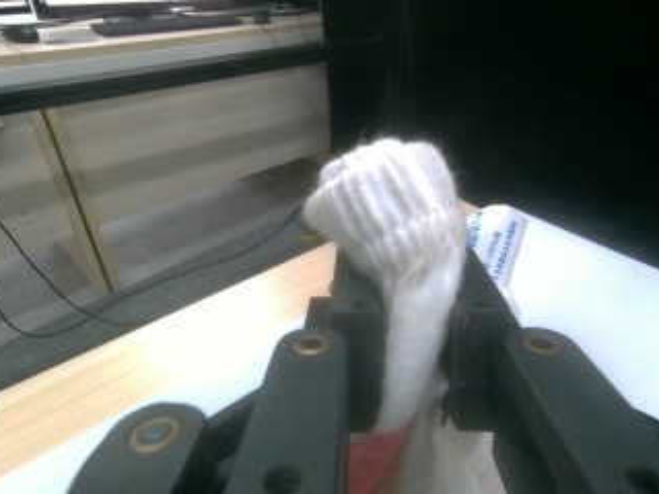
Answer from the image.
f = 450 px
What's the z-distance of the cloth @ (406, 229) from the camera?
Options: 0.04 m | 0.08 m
0.08 m
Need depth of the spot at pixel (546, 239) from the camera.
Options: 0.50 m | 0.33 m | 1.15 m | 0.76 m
0.50 m
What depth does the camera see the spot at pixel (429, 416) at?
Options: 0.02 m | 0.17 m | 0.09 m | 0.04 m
0.09 m
